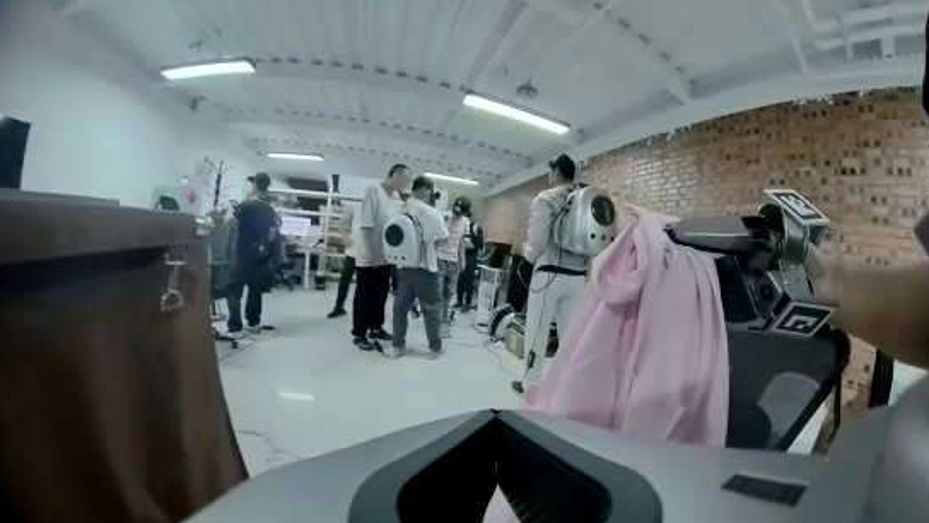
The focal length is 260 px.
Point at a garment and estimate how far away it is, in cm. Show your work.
Position in the image: (420, 284)
Endpoints: (393, 309), (441, 309)
Span in the image = 441 - 393 = 48 px
Actual span ≈ 44.7 cm
Depth = focal length × actual span / span in the image = 260 × 44.7 / 48 = 242.1 cm
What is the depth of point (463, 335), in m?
3.094
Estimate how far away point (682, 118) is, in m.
1.993
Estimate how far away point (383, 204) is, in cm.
210.2
